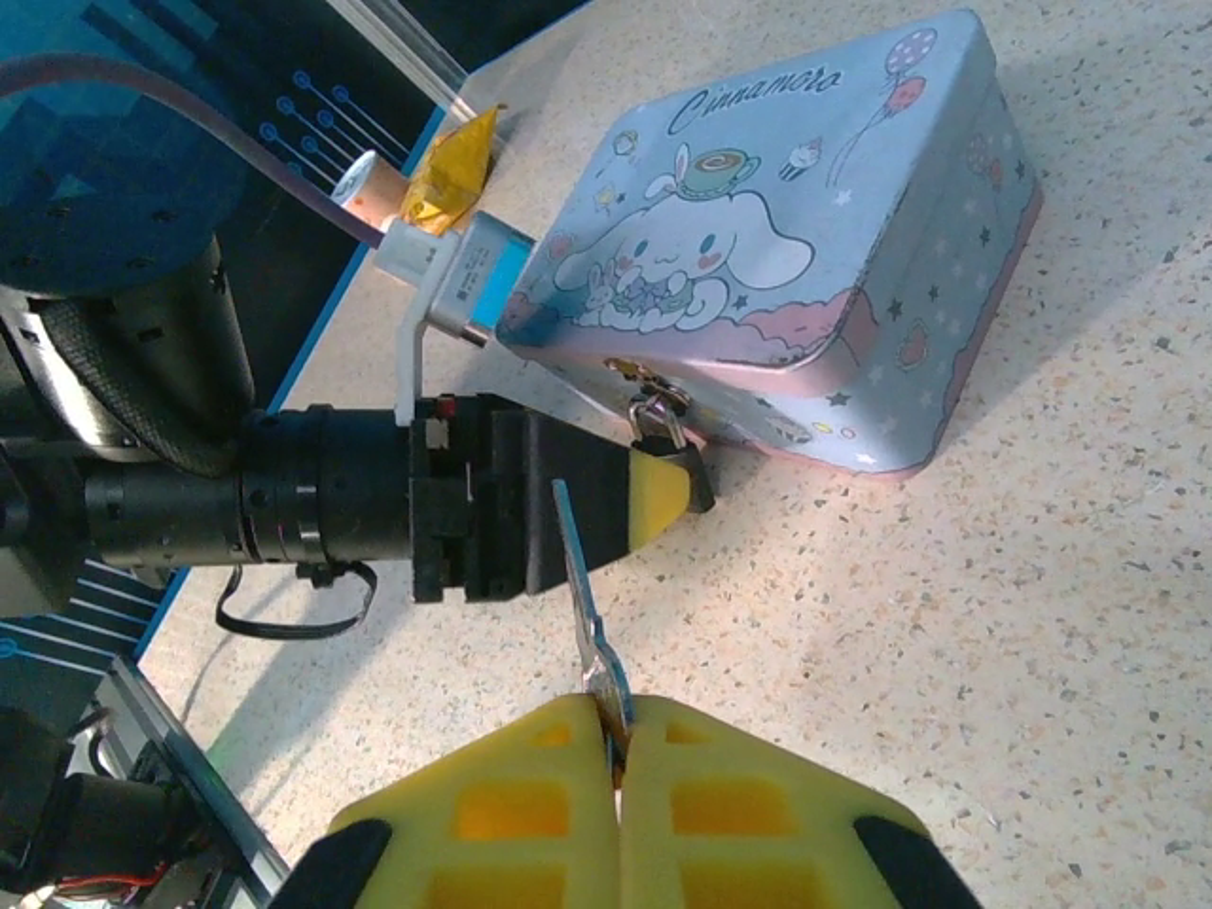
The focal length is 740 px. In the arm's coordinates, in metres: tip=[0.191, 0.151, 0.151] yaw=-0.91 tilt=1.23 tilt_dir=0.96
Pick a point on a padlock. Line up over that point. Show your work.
Padlock: pixel (671, 445)
Spot straight below the gripper: (994, 879)
Offset right in the image ≈ -0.060 m
Offset up in the image ≈ 0.146 m
Image right, in the arm's axes = (cos(yaw), sin(yaw)) = (cos(-0.91), sin(-0.91)) = (0.614, -0.790)
Image up, in the arm's axes = (-sin(yaw), cos(yaw)) = (0.790, 0.614)
Move = offset right × image right + offset up × image up = -0.060 × (0.614, -0.790) + 0.146 × (0.790, 0.614) = (0.079, 0.137) m
Goal = tip + move = (0.191, 0.151) + (0.079, 0.137) = (0.270, 0.288) m
Length of the move = √(0.079² + 0.137²) = 0.158 m
Lined up before moving (within 0.02 m)? 0.158 ≥ 0.02, so no
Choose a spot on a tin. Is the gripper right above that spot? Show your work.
Tin: pixel (817, 228)
Spot straight below the gripper: (994, 879)
Offset right in the image ≈ 0.024 m (measured in the arm's xy plane; from this camera angle, the point appears left of the landing spot)
Offset up in the image ≈ 0.158 m
Image right, in the arm's axes = (cos(yaw), sin(yaw)) = (cos(-0.91), sin(-0.91)) = (0.614, -0.790)
Image up, in the arm's axes = (-sin(yaw), cos(yaw)) = (0.790, 0.614)
Move = offset right × image right + offset up × image up = 0.024 × (0.614, -0.790) + 0.158 × (0.790, 0.614) = (0.140, 0.078) m
Goal = tip + move = (0.191, 0.151) + (0.140, 0.078) = (0.331, 0.229) m
Length of the move = √(0.140² + 0.078²) = 0.160 m
Lined up (within 0.02 m)? 0.160 ≥ 0.02, so no
